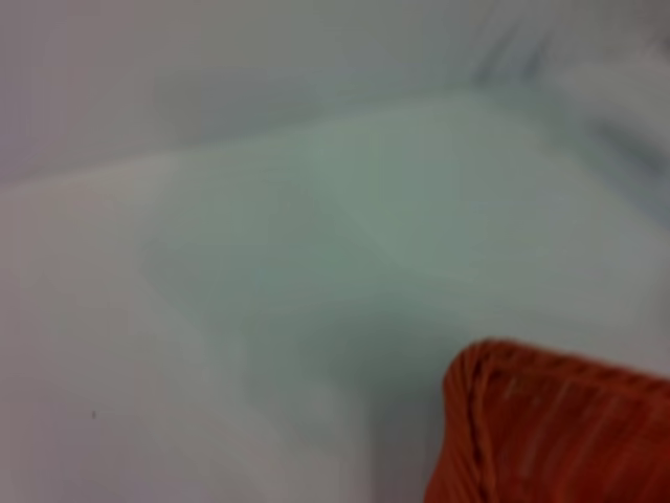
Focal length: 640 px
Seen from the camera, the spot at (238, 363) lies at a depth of 0.320 m.
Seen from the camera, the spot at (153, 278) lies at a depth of 0.338 m.
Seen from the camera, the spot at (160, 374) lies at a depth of 0.305 m.
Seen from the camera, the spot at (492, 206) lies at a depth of 0.448 m.
